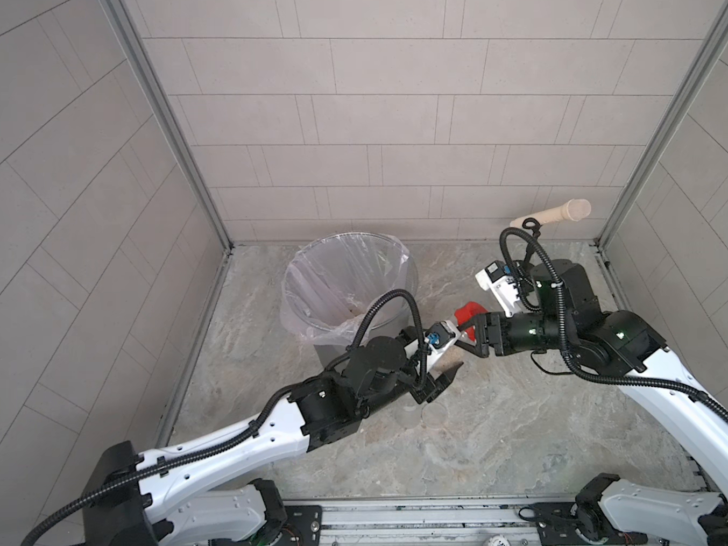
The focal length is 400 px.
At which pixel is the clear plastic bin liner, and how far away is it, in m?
(329, 283), 0.889 m
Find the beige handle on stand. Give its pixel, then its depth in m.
(574, 210), 0.870 m
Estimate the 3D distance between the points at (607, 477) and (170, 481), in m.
0.664
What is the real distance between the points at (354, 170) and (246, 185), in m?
0.304
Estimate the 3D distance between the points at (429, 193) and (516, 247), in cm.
32.5
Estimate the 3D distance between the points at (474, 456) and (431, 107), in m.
0.792
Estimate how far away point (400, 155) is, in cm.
104.1
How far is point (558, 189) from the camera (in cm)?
113.2
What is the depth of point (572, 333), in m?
0.509
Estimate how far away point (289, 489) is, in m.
0.787
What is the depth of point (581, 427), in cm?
87.0
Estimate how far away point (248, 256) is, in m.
1.188
